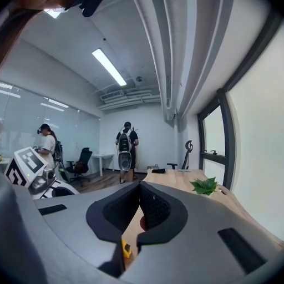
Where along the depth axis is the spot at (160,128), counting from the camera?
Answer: 299.6 centimetres.
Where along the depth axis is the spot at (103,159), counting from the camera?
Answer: 360.3 centimetres.
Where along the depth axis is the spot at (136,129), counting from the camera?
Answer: 325.3 centimetres.
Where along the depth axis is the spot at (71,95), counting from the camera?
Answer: 202.9 centimetres.
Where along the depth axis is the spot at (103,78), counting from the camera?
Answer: 226.1 centimetres.
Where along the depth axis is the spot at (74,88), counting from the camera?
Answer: 207.6 centimetres.
